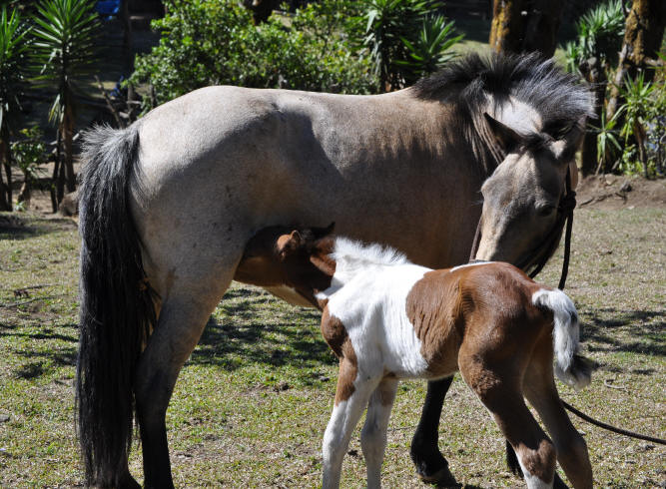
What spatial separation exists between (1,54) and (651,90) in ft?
36.7

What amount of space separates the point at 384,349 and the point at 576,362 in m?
0.78

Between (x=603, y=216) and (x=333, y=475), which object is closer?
(x=333, y=475)

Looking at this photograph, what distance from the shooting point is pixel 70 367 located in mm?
5332

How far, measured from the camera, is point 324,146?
141 inches

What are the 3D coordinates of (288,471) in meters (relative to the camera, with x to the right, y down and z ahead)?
(-0.25, 1.29, 3.88)

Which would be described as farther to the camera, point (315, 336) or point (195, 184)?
point (315, 336)

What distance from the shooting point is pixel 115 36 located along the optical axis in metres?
27.8

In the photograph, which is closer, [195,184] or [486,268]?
[486,268]

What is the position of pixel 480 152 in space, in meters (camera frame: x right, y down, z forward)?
(0.87, -0.54, 4.02)

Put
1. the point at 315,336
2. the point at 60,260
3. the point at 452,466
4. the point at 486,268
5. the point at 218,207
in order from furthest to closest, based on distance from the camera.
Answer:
the point at 60,260, the point at 315,336, the point at 452,466, the point at 218,207, the point at 486,268

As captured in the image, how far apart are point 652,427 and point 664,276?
3.91 metres

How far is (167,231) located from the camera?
334 centimetres

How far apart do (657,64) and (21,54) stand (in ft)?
36.8

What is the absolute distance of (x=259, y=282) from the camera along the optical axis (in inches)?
138

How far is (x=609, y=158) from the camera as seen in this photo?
1277 centimetres

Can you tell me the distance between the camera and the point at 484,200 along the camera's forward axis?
353 centimetres

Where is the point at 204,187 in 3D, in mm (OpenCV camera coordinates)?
(-628, -280, 3330)

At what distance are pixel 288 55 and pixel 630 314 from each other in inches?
282

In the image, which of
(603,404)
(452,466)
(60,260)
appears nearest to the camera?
(452,466)

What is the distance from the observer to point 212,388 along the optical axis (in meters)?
5.10

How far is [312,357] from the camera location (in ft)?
19.1

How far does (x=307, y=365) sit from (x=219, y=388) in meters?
0.83
